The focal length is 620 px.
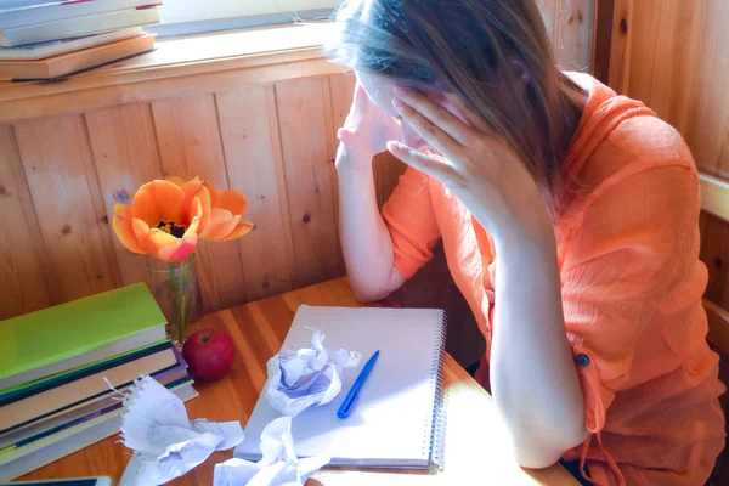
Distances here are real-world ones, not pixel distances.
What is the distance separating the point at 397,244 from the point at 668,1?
26.7 inches

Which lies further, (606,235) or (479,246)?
(479,246)

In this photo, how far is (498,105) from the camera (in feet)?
2.34

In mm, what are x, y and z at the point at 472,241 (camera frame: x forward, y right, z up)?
(993, 173, 3)

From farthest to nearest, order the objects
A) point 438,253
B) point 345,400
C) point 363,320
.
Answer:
point 438,253 → point 363,320 → point 345,400

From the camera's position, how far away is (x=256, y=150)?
1062 mm

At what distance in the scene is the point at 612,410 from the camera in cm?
88

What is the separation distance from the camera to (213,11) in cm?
118

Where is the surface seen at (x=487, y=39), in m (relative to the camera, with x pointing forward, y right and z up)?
(0.67, 0.13, 0.22)

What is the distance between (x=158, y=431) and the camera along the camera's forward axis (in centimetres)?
76

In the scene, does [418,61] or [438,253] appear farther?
[438,253]

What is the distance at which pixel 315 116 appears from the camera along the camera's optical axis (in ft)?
3.60

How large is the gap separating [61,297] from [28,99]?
0.32m

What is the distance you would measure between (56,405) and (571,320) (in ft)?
2.14

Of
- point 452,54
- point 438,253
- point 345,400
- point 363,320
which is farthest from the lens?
point 438,253

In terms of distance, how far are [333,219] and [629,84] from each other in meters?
0.68

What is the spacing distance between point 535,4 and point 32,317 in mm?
789

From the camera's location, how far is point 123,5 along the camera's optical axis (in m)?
0.91

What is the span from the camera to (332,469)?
741mm

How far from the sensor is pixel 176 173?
3.31ft

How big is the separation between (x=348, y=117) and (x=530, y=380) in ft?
1.81

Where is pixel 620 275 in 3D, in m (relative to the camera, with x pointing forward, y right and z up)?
(0.73, 0.30, -0.04)
